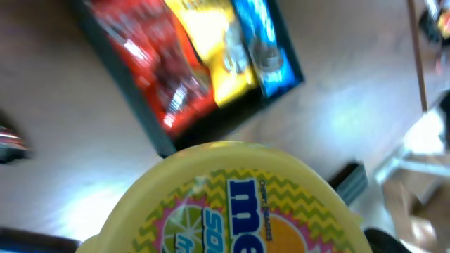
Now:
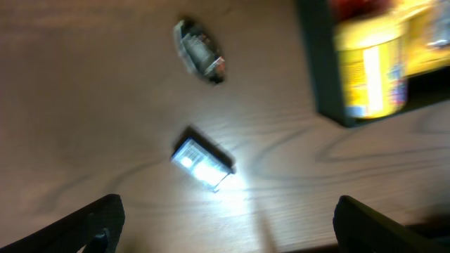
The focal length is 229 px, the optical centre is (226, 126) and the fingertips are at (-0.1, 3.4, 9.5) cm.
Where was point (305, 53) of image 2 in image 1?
[123, 96]
